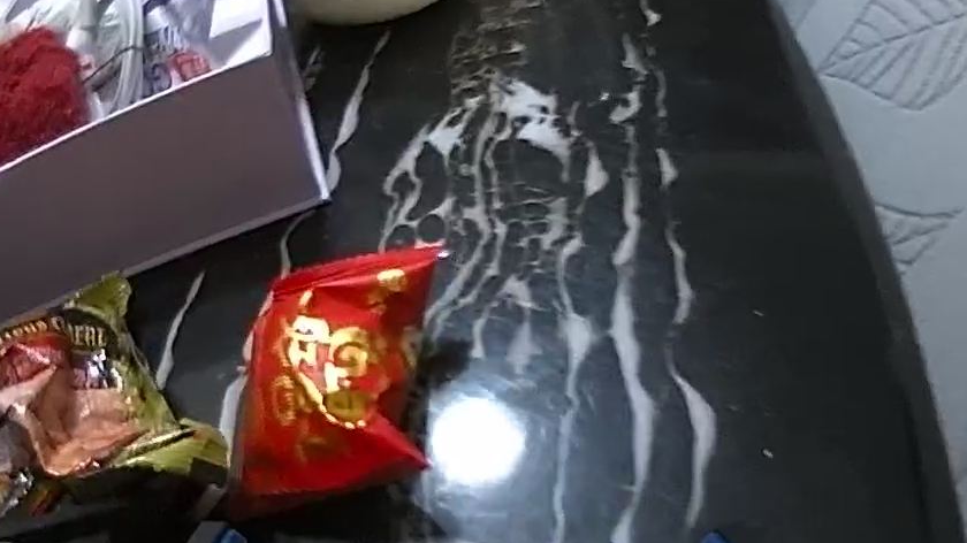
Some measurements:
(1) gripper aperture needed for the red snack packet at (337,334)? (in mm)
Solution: Maybe 37 mm.
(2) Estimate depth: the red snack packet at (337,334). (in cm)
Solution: Roughly 15.7 cm.
